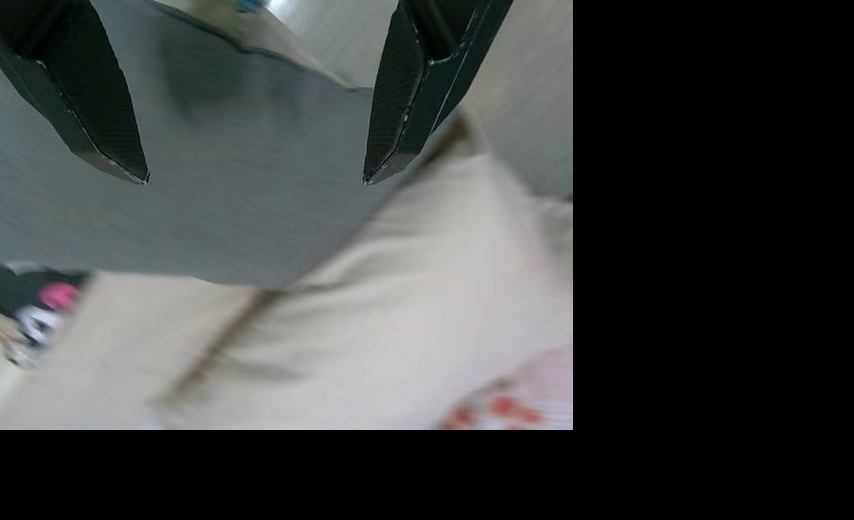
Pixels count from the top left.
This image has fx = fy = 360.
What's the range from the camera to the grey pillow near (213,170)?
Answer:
26.4 centimeters
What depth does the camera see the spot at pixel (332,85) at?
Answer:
26.1 centimeters
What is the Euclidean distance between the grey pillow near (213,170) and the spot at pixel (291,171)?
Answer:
5.8 centimeters
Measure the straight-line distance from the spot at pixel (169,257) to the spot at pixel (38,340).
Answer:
26.8 centimeters
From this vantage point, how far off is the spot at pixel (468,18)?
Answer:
6.1 centimeters
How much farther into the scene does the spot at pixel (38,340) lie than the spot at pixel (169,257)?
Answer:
13.5 centimeters
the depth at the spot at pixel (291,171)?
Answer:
27.8 centimeters
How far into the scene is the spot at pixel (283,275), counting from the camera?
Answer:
33.2 centimeters
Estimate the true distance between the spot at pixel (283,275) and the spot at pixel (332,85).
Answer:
16.8 centimeters
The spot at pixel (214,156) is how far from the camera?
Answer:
26.0 centimeters
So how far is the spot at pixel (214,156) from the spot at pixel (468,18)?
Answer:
21.5 centimeters
